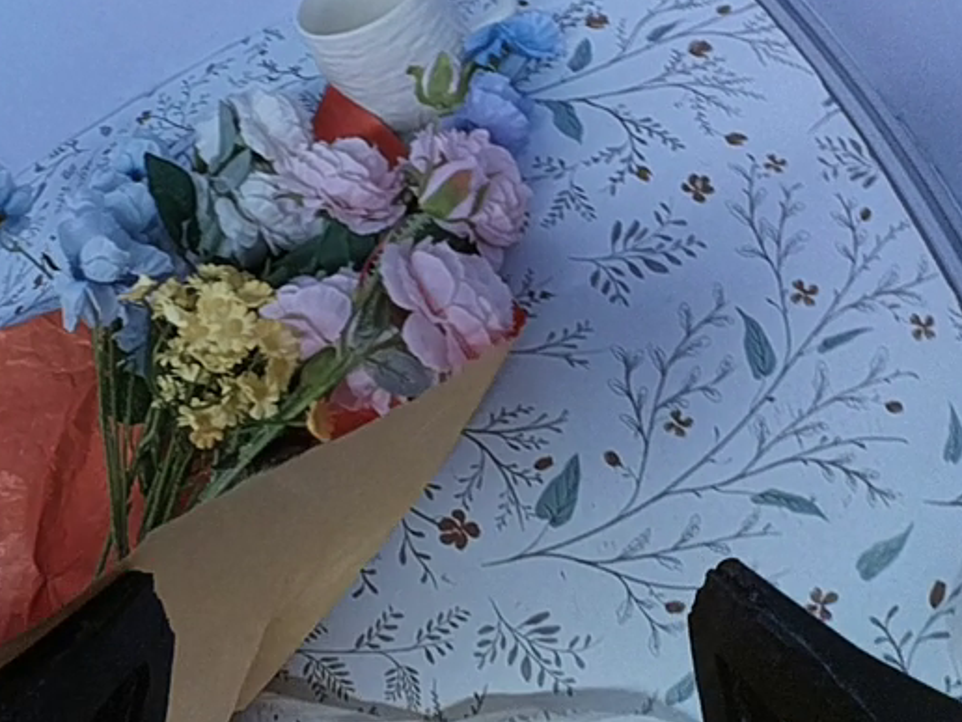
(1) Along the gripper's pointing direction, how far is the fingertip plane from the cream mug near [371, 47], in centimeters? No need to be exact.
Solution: 30 cm forward.
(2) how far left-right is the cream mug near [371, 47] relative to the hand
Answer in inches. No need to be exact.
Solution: From here, 1 in left.
